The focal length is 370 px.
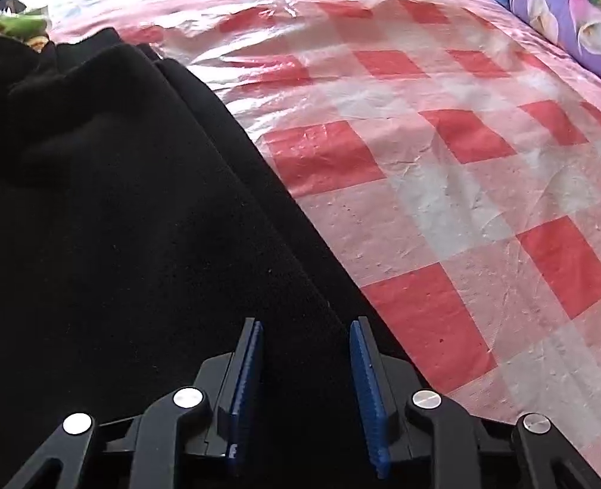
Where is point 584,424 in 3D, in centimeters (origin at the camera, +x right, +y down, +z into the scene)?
(13.3, 8.5, 11.8)

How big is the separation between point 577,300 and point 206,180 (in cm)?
20.7

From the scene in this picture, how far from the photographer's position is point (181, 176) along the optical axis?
0.173 m

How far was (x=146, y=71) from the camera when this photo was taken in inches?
8.38

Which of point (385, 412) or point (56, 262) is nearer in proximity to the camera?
point (385, 412)

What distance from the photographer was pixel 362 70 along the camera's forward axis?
0.289 meters

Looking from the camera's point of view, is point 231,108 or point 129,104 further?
point 231,108

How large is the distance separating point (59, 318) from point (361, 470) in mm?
139

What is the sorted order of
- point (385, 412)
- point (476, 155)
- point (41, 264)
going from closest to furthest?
point (385, 412) < point (41, 264) < point (476, 155)

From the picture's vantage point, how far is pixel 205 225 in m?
0.160

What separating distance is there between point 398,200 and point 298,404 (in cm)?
12.0

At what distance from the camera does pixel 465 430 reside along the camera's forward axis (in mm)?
64

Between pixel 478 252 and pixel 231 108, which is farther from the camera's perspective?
pixel 231 108

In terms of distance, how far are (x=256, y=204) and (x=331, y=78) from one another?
0.549 ft

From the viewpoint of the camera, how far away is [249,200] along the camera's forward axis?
16.5cm

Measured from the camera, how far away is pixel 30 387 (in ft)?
0.387

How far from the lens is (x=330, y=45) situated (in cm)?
31.6

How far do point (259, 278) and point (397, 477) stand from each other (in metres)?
0.097

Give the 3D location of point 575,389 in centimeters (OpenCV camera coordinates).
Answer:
(13.1, 7.0, 12.9)

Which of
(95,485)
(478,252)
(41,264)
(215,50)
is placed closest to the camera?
(95,485)

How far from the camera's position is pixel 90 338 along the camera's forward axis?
13.3cm

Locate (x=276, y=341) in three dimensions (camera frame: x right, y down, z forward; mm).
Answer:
(-9, 36, 134)

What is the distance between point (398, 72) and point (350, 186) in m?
0.164
